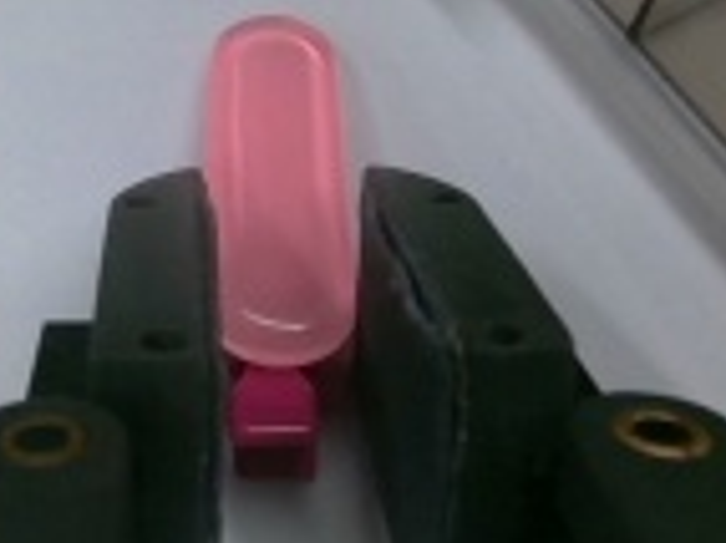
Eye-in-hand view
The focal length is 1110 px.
Seen from the camera, the spot at pixel 530,134 lies at a depth of 0.129 meters.
The range from the camera to the spot at pixel 43,27 is 0.130 meters.
For the spot at pixel 525,98 versus the spot at pixel 429,266, the deeper object is the spot at pixel 525,98.
